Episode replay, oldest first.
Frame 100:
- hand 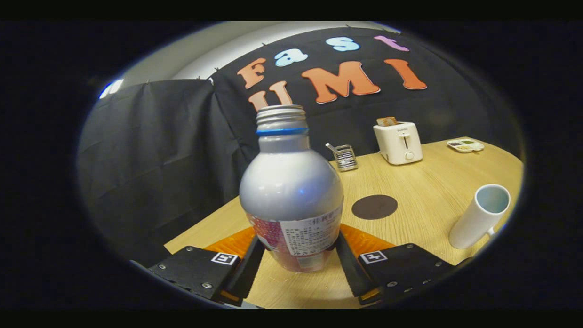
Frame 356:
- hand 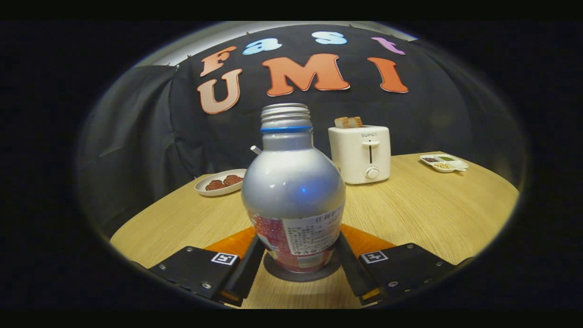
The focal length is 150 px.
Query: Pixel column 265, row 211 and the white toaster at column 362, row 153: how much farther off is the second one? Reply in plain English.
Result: The white toaster at column 362, row 153 sits 238 millimetres further back.
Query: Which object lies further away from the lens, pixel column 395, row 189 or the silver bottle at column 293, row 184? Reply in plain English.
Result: I think pixel column 395, row 189.
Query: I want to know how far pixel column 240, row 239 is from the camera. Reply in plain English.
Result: That's 103 millimetres.
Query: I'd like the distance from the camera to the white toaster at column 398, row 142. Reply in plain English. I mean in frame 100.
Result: About 394 millimetres.
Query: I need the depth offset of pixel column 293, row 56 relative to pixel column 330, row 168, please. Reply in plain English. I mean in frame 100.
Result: 587 millimetres more distance.
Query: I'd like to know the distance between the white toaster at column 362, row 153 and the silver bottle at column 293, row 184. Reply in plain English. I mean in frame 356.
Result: About 289 millimetres.
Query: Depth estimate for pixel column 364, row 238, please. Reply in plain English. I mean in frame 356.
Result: It's 96 millimetres away.
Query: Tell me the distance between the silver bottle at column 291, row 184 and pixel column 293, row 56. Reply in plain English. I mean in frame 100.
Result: My estimate is 944 millimetres.
